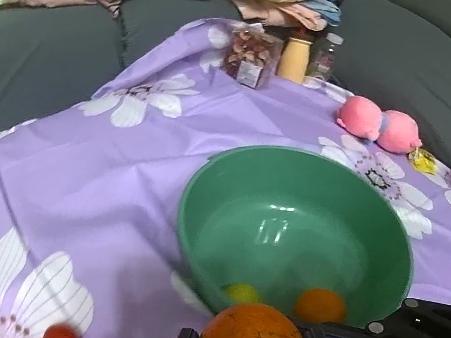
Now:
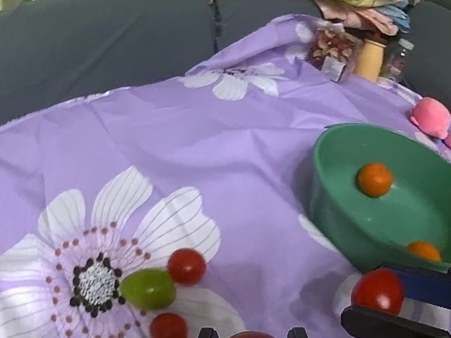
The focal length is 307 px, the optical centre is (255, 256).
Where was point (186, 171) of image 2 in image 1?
[64, 226]
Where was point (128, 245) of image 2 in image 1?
[7, 323]
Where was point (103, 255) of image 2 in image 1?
out of view
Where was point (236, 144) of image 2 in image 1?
[121, 185]
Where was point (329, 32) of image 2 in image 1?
[244, 34]
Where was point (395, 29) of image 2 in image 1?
[322, 23]
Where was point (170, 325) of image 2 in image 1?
out of view
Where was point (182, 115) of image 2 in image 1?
[73, 153]
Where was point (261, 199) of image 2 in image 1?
[133, 256]
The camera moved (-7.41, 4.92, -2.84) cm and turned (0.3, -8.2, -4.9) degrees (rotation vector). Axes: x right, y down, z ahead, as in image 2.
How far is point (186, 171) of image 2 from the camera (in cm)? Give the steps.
Match in image 1: (64, 226)
Lens distortion: too large to triangulate
Depth by eye ≈ 31.7 cm
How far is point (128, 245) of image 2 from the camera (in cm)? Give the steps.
Match in image 1: (7, 323)
Lens distortion: too large to triangulate
Depth by eye ≈ 24.8 cm
